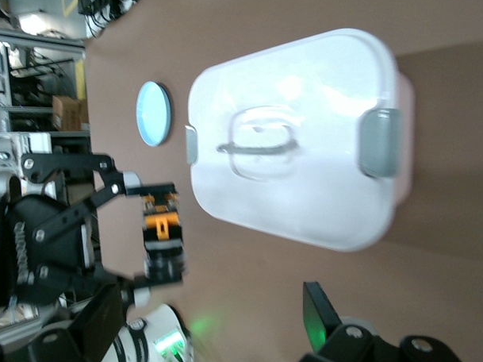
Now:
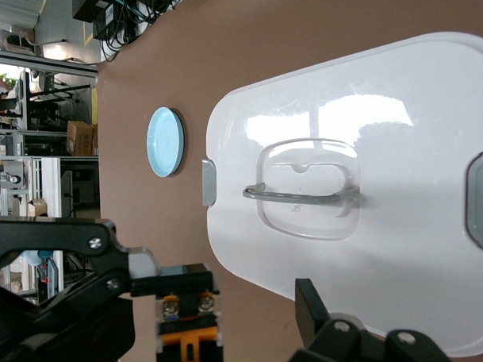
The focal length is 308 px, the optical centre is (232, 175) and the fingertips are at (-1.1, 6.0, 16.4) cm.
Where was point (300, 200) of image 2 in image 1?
[258, 151]
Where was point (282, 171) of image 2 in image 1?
[246, 132]
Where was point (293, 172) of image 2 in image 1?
[253, 132]
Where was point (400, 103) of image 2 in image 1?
[321, 79]
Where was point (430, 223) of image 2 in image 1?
[338, 161]
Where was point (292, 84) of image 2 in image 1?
[252, 64]
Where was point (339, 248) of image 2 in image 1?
[285, 186]
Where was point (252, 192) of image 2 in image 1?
[225, 148]
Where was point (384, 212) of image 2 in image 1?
[312, 157]
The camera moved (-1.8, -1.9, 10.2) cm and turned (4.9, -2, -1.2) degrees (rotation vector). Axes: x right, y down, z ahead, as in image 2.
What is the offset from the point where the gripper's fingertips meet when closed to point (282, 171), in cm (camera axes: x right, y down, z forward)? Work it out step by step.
Same point in image 1: (246, 132)
Lens distortion: small
With the camera's turn undone = (246, 132) rotated by (-4.9, 2, 1.2) degrees = (257, 159)
Shift in x = 257 - 282 = -25 px
Pixels from centre = 257 - 232 = 25 px
Depth = (focal length * move right - pixels from centre * move ahead) / shift = (308 * (-1.8) - 25 * 10.2) / (-25) = (-554.4 - 255) / (-25) = -809.4 / (-25) = 32.4 cm
Right of the camera = (x - centre x) * depth / focal length = (282 - 232) * 32.4 / 308 = 5.3 cm
Down from the camera = (y - centre y) * depth / focal length = (171 - 175) * 32.4 / 308 = -0.4 cm
From the fingertips = (right, down, depth) - fingertips = (5.3, -0.4, 32.4) - (-1.1, 6.0, 16.4) = (6.4, -6.4, 16.0) cm
Would the fingertips close on that exact spot? no
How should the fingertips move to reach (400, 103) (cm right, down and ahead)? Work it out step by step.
Same point in image 1: (321, 79)
Lens distortion: small
With the camera's turn undone = (321, 79) rotated by (-4.9, 2, 1.2) degrees = (332, 108)
Shift in x = 332 - 400 = -68 px
Pixels from centre = 332 - 232 = 100 px
Depth = (focal length * move right - pixels from centre * move ahead) / shift = (308 * (-1.8) - 100 * 10.2) / (-68) = (-554.4 - 1020) / (-68) = -1574.4 / (-68) = 23.2 cm
Right of the camera = (x - centre x) * depth / focal length = (400 - 232) * 23.2 / 308 = 12.7 cm
Down from the camera = (y - centre y) * depth / focal length = (103 - 175) * 23.2 / 308 = -5.4 cm
From the fingertips = (right, down, depth) - fingertips = (12.7, -5.4, 23.2) - (-1.1, 6.0, 16.4) = (13.8, -11.4, 6.8) cm
Would the fingertips close on that exact spot? no
